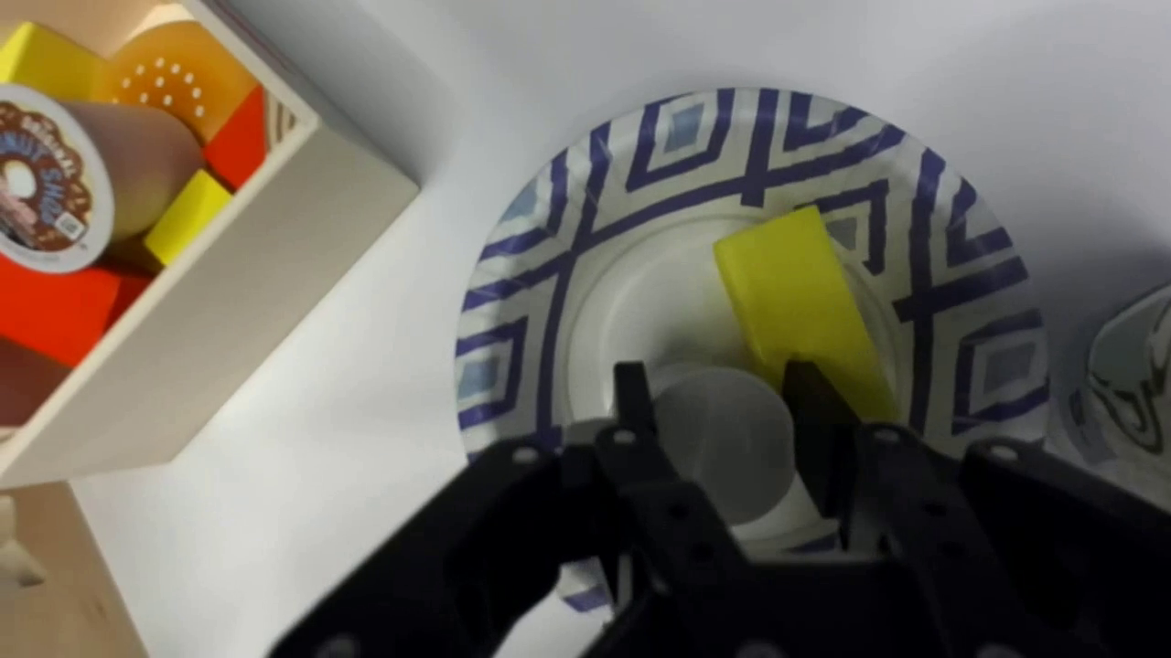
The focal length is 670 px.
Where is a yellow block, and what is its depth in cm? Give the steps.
Location: (782, 275)
Edge pixels: (752, 352), (857, 309)
Size in pixels = √((857 - 752)² + (352 - 309)²) = 113 px
Actual size ≈ 2.8 cm
Depth = focal length × actual size / size in pixels = 670 × 2.8 / 113 = 16.6 cm
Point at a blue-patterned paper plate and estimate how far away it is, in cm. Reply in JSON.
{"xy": [701, 165], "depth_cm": 18.3}
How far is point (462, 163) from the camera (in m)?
0.224
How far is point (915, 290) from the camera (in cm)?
18.1
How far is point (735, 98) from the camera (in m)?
0.173
